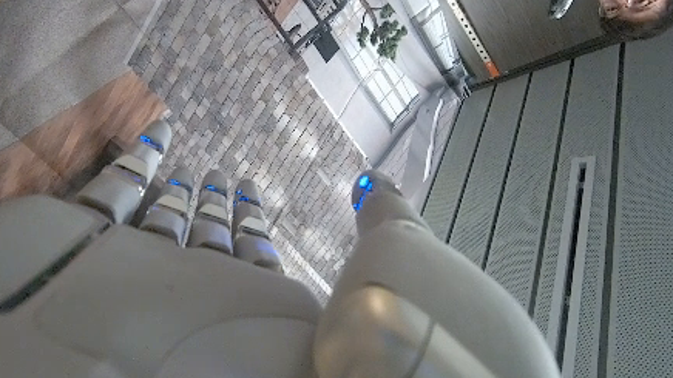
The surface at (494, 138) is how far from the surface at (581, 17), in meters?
Around 0.716 m
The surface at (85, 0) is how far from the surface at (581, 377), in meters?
Around 1.546 m
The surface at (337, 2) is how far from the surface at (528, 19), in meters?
Around 1.754 m
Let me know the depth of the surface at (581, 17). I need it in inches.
Around 79.5 in
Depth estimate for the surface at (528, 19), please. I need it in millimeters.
Around 2104 mm
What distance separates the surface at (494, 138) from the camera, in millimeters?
Around 2070 mm
